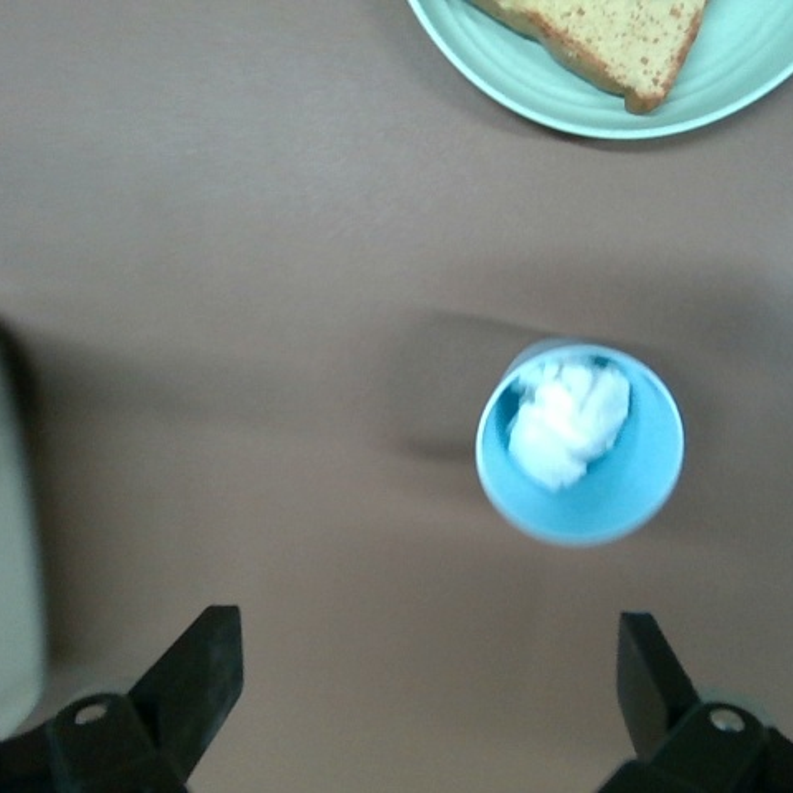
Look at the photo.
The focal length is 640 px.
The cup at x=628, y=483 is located 5.3 inches from the end effector's fingertips.
